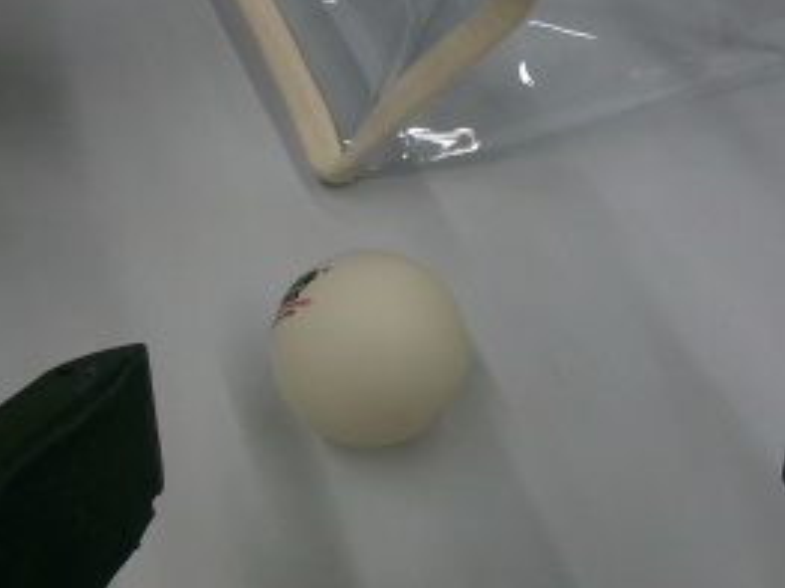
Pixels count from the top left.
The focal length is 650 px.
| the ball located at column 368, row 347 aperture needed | 3.7 centimeters |
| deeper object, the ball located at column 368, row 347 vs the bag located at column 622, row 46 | The bag |
